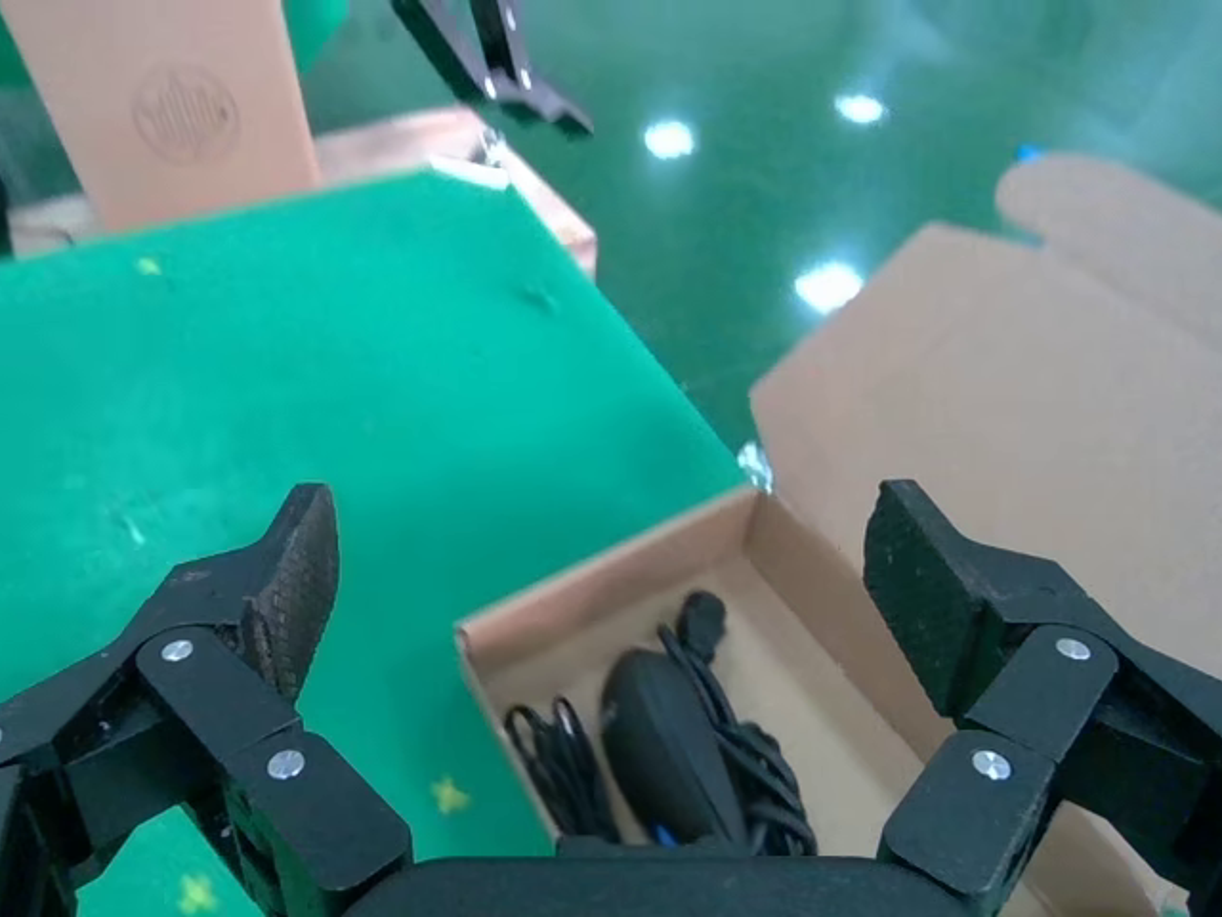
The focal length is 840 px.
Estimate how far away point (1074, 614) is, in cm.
10.8
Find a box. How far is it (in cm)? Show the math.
Pixel: (168, 85)
Opposite edges: (51, 118), (294, 66)
Size in the image = √((294 − 51)² + (118 − 66)²) = 249 px
Real size ≈ 36.2 cm
Depth = focal length × real size ÷ size in the image = 840 × 36.2 ÷ 249 = 122.1 cm
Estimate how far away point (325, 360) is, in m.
0.573
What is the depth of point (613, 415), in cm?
55.1
